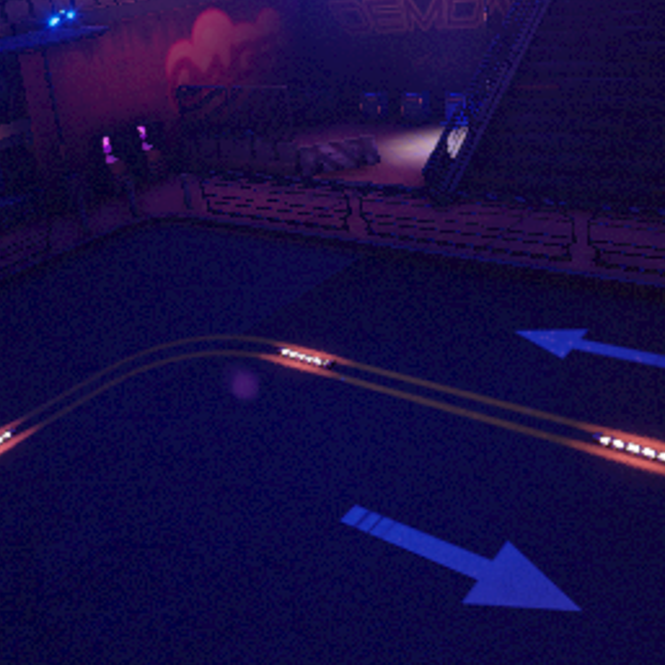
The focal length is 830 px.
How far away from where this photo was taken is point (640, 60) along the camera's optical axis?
72.9ft

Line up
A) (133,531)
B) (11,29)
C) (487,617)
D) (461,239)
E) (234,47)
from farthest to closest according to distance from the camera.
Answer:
1. (234,47)
2. (11,29)
3. (461,239)
4. (133,531)
5. (487,617)

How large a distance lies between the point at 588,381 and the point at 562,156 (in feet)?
30.5

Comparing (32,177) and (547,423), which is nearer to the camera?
(547,423)

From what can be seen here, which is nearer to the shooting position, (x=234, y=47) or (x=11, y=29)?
(x=11, y=29)

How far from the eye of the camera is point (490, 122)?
2278 centimetres

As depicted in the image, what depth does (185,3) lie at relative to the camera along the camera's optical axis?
27.5 m

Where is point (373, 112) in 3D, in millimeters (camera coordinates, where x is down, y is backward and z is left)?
(-8508, -31188, -1562)

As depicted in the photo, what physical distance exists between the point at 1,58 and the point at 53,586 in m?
17.3

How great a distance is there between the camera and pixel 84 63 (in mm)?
24798

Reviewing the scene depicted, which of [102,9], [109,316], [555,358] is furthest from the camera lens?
[102,9]

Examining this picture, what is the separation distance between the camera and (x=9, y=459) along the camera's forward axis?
43.5 feet

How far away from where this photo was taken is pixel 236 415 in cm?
1387

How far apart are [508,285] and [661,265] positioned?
286cm

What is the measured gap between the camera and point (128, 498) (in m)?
12.2

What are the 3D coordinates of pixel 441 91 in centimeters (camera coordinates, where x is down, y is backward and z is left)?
(-922, -3101, -409)

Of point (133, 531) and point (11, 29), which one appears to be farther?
point (11, 29)

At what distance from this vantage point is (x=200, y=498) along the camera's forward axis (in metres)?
12.0

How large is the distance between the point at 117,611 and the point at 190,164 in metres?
20.4

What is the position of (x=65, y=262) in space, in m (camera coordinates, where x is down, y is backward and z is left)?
(-1.87, -21.26, 7.05)

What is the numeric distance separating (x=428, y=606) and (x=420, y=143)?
1992 centimetres

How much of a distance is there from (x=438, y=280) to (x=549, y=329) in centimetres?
303

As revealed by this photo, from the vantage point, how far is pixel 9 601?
10532 mm
